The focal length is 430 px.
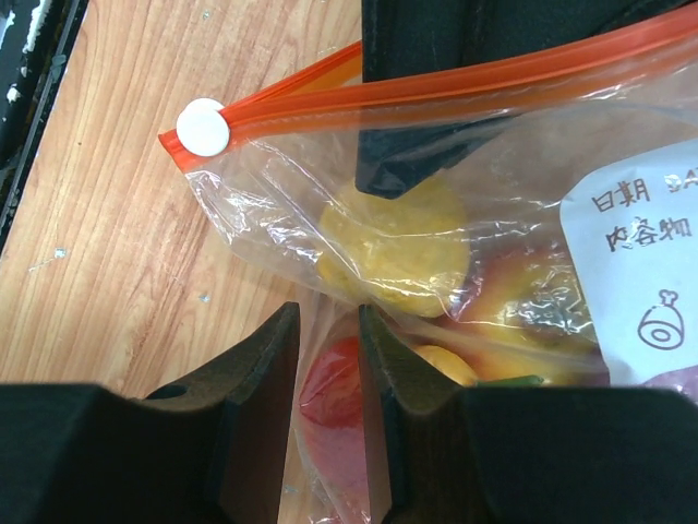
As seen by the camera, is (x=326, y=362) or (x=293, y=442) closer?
(x=326, y=362)

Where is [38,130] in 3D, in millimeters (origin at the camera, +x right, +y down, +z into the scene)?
(-118, -50, 162)

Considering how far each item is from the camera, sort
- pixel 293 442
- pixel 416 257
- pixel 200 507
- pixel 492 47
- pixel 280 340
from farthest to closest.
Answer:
1. pixel 293 442
2. pixel 416 257
3. pixel 280 340
4. pixel 492 47
5. pixel 200 507

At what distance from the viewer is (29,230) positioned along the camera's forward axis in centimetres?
16.5

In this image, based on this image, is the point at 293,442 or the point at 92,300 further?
the point at 293,442

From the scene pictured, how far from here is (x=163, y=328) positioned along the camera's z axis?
7.12 inches

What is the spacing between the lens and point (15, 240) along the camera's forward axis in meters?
0.17

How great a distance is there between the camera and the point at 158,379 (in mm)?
183

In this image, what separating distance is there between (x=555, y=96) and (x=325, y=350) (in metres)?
0.14

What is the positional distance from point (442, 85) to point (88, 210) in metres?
0.15

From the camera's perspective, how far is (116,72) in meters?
0.16

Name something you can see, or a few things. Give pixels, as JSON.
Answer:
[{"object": "bag", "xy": [273, 206]}]

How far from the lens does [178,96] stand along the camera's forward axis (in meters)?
0.17

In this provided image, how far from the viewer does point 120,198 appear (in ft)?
0.56

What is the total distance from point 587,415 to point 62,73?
0.653 ft

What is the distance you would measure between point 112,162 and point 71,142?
16 mm

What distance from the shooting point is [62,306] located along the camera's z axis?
17.1 cm

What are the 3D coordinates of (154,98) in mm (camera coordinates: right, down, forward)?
(-76, -64, 167)
